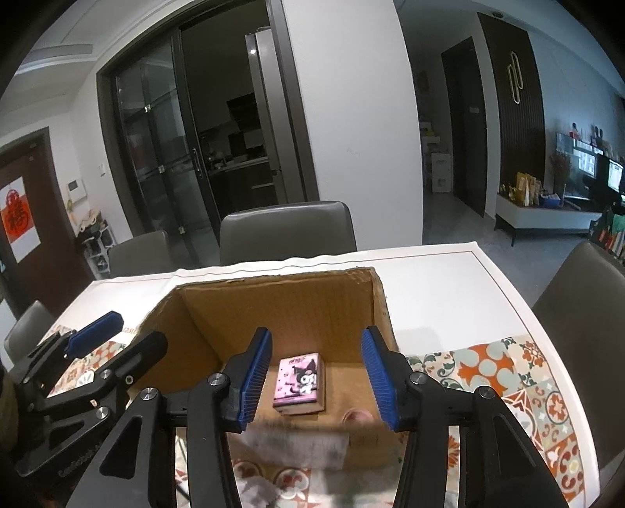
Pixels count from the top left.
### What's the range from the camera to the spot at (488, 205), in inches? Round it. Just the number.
79

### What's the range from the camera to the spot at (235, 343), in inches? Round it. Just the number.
11

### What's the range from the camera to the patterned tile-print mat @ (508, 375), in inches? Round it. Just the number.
8

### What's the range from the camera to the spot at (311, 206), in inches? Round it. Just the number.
22

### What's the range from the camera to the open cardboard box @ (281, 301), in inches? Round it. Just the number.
9

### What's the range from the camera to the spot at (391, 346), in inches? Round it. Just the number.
6

